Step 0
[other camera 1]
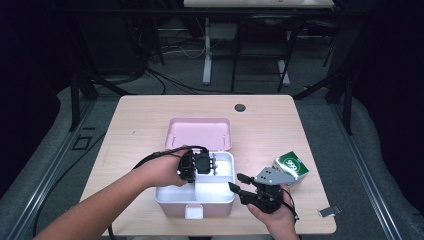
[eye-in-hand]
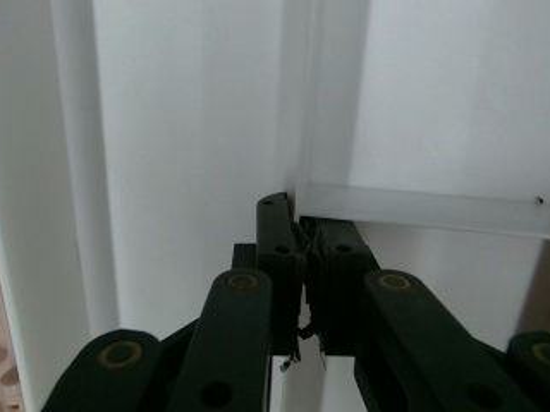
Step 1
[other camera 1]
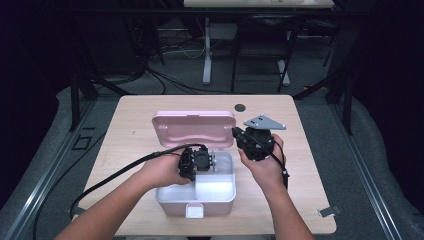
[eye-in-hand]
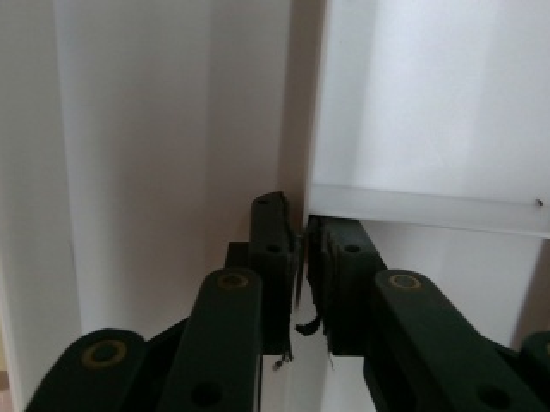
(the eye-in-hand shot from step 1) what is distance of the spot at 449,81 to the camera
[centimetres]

Roughly 9.9 centimeters

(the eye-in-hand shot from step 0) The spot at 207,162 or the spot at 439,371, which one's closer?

The spot at 439,371

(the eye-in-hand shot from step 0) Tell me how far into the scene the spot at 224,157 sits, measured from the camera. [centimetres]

Roughly 14.4 centimeters

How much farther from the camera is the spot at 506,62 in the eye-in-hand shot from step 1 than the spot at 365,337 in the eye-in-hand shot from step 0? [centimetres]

4.2 centimeters

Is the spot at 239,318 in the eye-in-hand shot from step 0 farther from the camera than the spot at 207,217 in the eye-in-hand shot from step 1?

No

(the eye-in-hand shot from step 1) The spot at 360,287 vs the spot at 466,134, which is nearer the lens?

The spot at 360,287

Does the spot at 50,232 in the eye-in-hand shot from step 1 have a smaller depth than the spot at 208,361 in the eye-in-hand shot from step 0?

No

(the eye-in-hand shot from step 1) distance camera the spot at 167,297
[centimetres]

Roughly 12.7 centimeters

